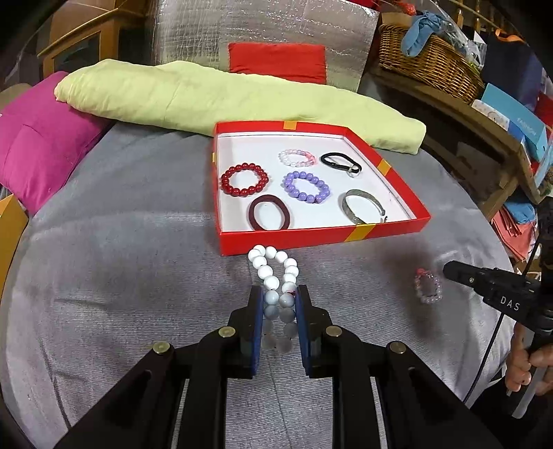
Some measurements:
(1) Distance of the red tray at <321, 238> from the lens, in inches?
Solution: About 7.9 in
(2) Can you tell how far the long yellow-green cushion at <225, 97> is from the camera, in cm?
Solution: About 32.2 cm
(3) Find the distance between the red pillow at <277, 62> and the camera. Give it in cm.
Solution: About 64.1 cm
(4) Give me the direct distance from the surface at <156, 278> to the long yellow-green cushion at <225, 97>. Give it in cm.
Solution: About 33.6 cm
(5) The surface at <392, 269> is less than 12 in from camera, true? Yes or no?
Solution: Yes
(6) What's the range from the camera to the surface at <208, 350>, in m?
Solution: About 0.065 m
